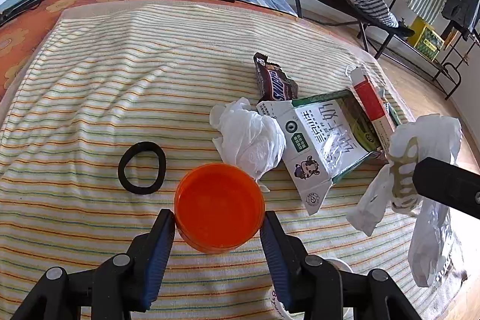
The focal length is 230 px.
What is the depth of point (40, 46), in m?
0.220
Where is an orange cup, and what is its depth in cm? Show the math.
Position in the image: (220, 206)
Edge pixels: (202, 165), (234, 249)
Size in pixels = sqrt((234 - 202)^2 + (249 - 165)^2) = 90 px
Physical size: about 4.5 cm
Distance from the camera = focal length * physical size / size in pixels = 230 * 4.5 / 90 = 11.5 cm
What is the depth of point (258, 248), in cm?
15.0
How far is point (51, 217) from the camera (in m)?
0.128
